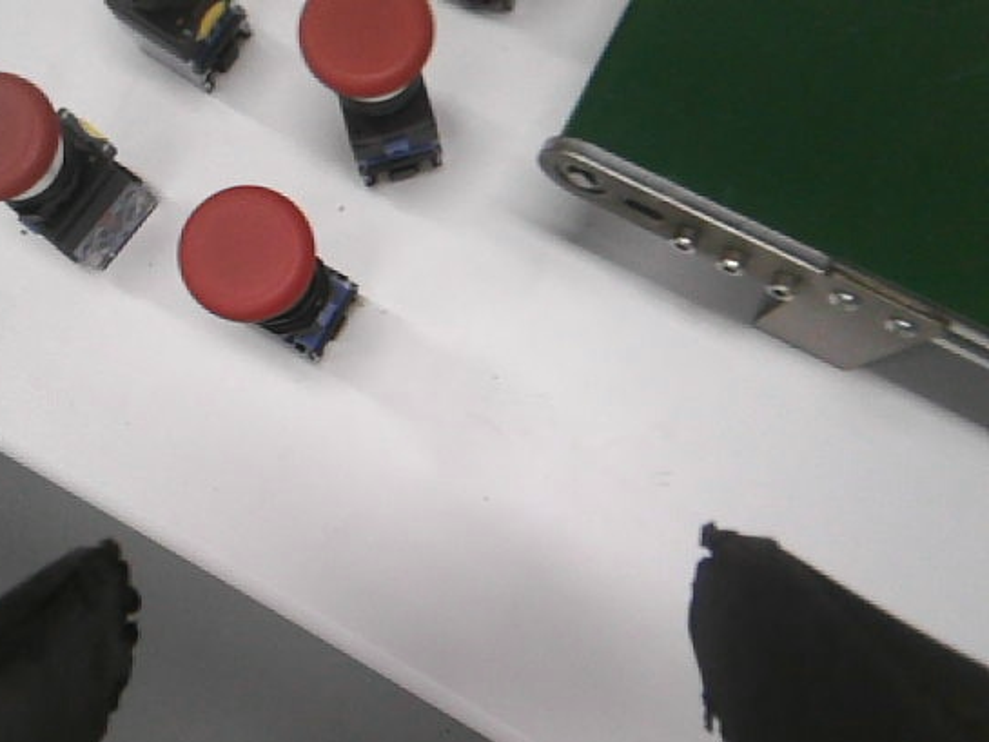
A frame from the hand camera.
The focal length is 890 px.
Q: how far to the green belt at pixel x=806, y=126 from the fingertips
In cm, please. Format: JSON
A: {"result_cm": 19.4}
